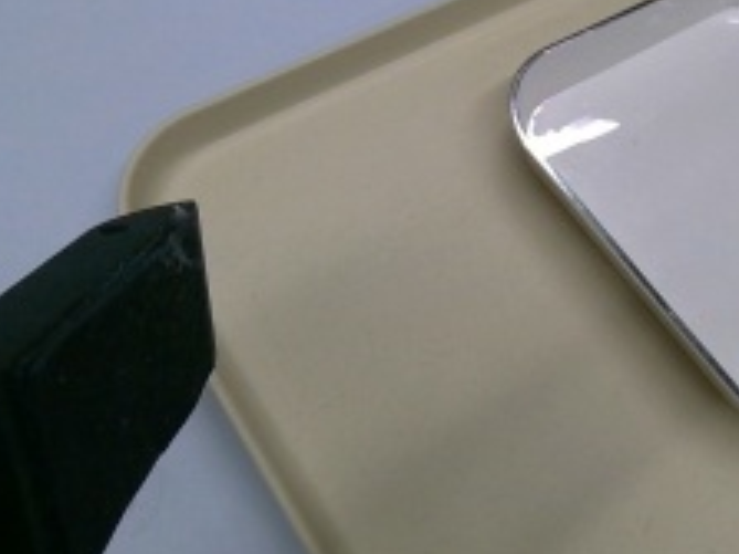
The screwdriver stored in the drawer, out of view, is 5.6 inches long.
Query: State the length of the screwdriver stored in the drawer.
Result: The screwdriver is 5.6 inches long.
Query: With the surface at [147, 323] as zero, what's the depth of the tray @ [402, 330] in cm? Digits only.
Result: 12.3
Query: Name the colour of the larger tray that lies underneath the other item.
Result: Beige
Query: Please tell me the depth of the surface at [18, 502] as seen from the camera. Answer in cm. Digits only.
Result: 7.0
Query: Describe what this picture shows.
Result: A white, dark-rimmed tray or dish rests on a larger beige tray on a pale surface, with a black gripper finger at the left edge.
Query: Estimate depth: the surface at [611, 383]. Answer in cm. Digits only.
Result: 20.1
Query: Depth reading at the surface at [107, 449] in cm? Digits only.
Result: 8.0
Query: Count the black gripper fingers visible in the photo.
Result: There is one black gripper finger visible.
